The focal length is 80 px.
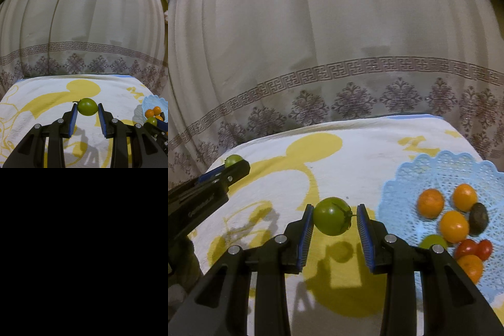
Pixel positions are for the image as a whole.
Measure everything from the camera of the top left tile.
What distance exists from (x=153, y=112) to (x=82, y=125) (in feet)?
0.836

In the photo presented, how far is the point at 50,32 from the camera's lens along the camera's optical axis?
1.087 ft

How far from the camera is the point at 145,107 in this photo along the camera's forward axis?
22.7 centimetres

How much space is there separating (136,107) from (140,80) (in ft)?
1.235

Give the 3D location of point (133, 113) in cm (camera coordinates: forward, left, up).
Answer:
(23.9, -18.2, -10.8)

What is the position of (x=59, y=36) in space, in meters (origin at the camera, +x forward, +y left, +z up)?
(0.349, 0.129, 0.248)

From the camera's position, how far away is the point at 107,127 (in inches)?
2.77

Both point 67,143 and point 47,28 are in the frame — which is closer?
point 67,143

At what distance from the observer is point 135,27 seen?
354 mm

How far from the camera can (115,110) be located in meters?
0.257

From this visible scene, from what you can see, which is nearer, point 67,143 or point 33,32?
point 67,143

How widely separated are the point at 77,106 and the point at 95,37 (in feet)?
1.337

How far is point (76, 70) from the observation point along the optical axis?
19.81 inches

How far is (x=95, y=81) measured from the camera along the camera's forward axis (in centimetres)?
41.1

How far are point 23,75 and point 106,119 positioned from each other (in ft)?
1.914

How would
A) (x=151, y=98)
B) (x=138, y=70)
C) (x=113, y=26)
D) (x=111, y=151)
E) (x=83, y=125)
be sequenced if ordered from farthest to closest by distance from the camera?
(x=138, y=70)
(x=113, y=26)
(x=151, y=98)
(x=83, y=125)
(x=111, y=151)

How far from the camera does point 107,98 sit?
0.305 metres

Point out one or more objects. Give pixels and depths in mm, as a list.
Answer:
- green tomato (87, 106): 111 mm
- towel-covered tabletop (114, 90): 348 mm
